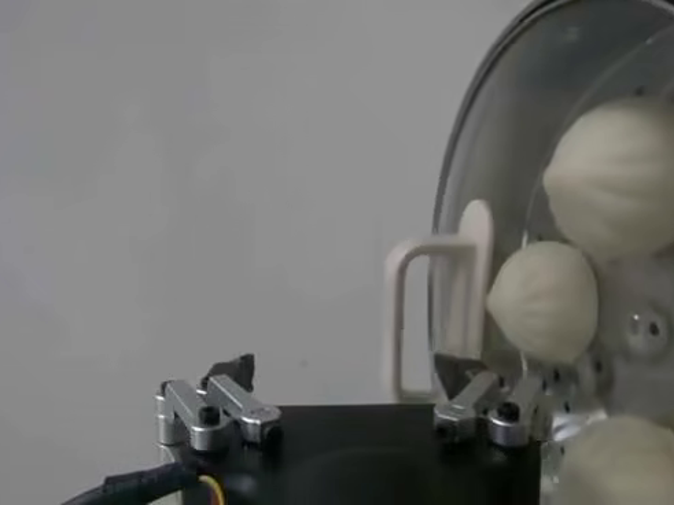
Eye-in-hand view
I want to know how far the spot at (x=607, y=24) is from the camera. Answer in a sentence. Its depth is about 23.0 cm.
depth of the spot at (x=125, y=342)
Answer in a sentence. Its depth is about 54.5 cm.
Determine whether the spot at (x=582, y=328) or the spot at (x=611, y=470) is closer to the camera. Tell me briefly. Closer: the spot at (x=611, y=470)
Measure how far the spot at (x=324, y=375) and the spot at (x=582, y=328) are from each other. Tell me briefly. 34.4 cm or so.
Is the spot at (x=385, y=397) less than 100 cm away from where the picture was taken? yes
At what distance from the camera does the spot at (x=324, y=375) appear? Tell me briefly. Roughly 55.4 cm.
How long would a straight line from the spot at (x=385, y=397) to the spot at (x=125, y=342) be? Tell me briefly. Around 32.7 cm.
I want to know how far the spot at (x=162, y=165) is from the camera. Answer in a sentence. That's 53.0 cm.
